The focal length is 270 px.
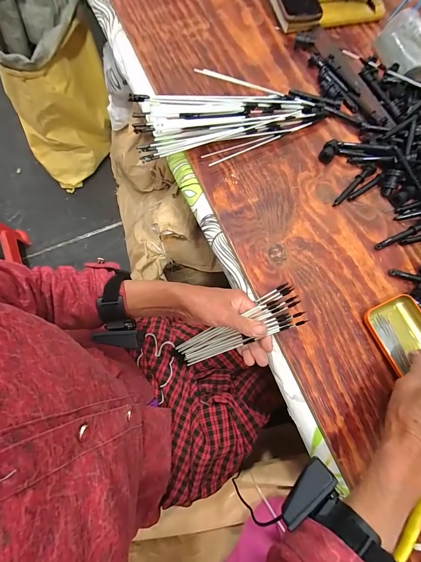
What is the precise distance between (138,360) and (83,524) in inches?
12.61

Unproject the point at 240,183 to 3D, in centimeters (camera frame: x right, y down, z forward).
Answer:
(5.1, -15.8, 45.2)

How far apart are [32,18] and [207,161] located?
1108mm

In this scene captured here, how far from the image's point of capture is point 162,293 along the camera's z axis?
14.38 inches

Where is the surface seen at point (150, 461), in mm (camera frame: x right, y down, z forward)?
(-89, 270, 389)

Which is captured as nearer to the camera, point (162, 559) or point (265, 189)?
point (265, 189)

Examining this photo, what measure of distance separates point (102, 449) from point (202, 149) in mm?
434

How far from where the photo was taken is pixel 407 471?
24.6 centimetres

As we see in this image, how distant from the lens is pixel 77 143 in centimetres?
124.0

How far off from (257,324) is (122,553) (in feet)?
0.830

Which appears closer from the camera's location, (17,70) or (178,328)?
(178,328)

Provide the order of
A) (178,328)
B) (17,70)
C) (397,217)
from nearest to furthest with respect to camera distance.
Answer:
1. (397,217)
2. (178,328)
3. (17,70)

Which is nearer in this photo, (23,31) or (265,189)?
(265,189)

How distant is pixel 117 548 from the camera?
188mm

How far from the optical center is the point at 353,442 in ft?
1.094

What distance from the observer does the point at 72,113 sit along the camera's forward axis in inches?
43.87

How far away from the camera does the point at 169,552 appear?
60.2 cm

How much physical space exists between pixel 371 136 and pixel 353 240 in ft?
0.662

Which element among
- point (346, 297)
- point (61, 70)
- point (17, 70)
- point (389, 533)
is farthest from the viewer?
point (61, 70)

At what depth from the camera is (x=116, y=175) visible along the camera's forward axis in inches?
49.78

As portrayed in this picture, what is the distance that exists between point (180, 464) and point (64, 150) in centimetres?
134.2

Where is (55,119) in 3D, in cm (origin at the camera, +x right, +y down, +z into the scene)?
(-60.1, -62.2, 110.7)

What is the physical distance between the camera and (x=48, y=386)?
0.203 m
